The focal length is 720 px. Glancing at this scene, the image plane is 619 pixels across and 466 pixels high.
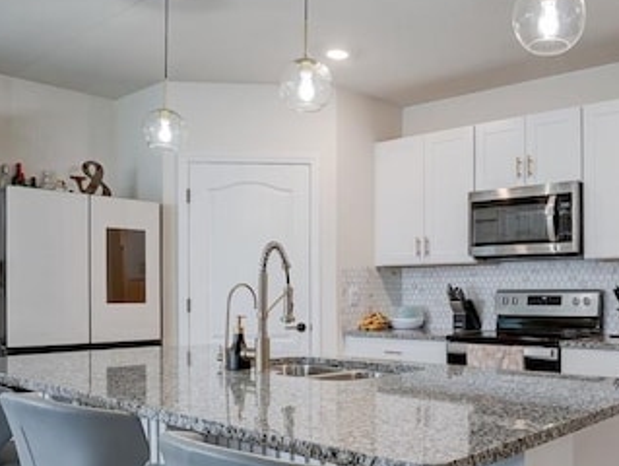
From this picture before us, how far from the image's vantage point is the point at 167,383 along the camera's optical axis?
7.13 ft

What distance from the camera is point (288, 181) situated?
4915mm

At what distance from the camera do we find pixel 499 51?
415 centimetres

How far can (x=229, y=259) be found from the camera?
193 inches

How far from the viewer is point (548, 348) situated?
3.67 metres

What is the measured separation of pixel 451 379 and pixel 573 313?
2433 millimetres

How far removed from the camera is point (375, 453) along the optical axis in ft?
3.91

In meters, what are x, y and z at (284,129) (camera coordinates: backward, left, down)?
(-4.94, 0.15, -0.68)

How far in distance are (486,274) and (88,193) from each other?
264cm

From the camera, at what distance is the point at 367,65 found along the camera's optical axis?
449 cm

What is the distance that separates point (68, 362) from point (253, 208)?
7.30ft

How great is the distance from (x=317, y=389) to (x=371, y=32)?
8.22 feet

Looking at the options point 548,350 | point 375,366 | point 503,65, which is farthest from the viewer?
point 503,65

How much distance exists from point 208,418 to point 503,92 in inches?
151

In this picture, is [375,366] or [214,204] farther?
[214,204]

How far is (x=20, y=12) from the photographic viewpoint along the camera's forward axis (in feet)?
13.0

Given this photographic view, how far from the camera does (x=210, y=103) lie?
495 centimetres

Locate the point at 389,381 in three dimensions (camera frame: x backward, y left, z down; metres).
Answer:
(-2.13, -0.24, 0.45)

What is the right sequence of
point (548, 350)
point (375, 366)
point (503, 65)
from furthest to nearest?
point (503, 65)
point (548, 350)
point (375, 366)

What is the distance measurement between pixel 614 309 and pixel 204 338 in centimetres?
264

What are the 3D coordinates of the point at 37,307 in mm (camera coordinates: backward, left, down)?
(-4356, 1535, 446)

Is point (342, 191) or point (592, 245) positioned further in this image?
point (342, 191)
